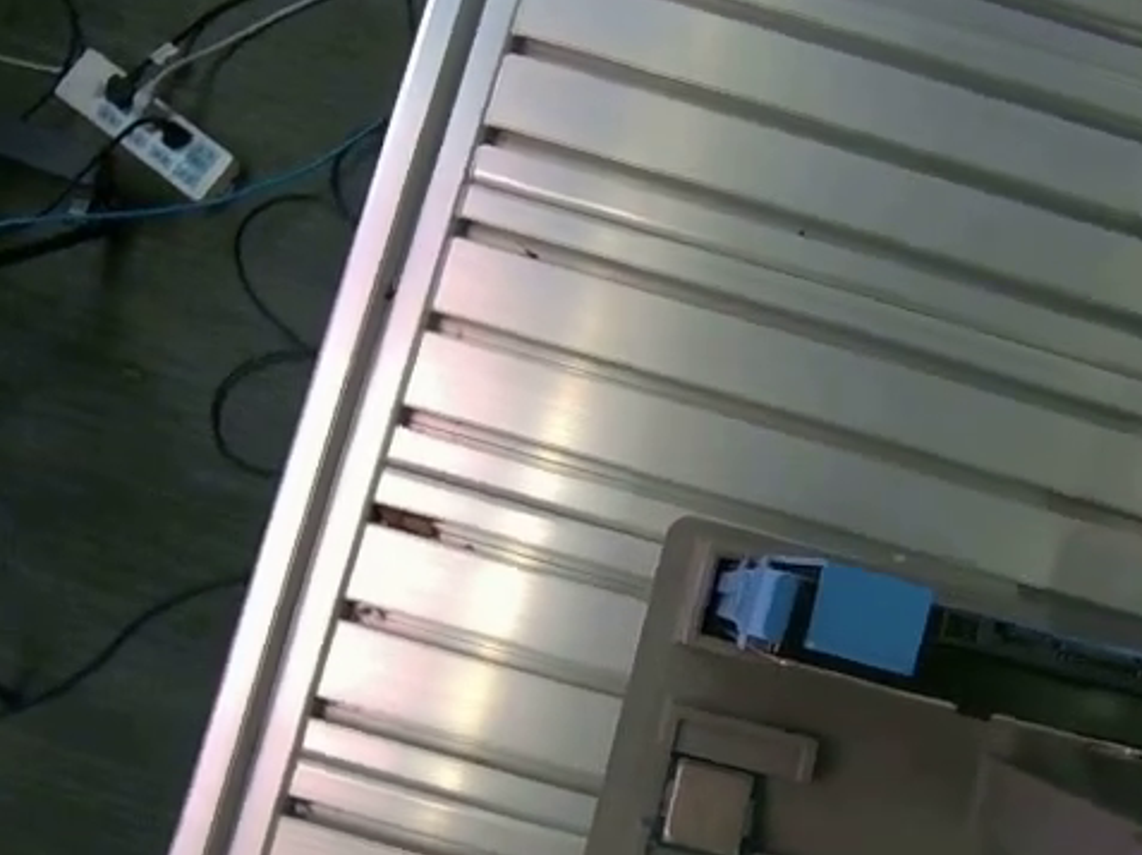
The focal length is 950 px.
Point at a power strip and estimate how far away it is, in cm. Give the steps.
Position in the image: (199, 168)
Endpoints: (71, 70), (227, 189)
Size in the image = sqrt((227 - 71)^2 + (189 - 70)^2) = 196 px
Physical size: about 25.0 cm
Distance = focal length * physical size / size in the image = 950 * 25.0 / 196 = 121.2 cm
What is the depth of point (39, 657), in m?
1.19
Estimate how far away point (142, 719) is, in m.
1.19
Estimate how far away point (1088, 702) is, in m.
0.23
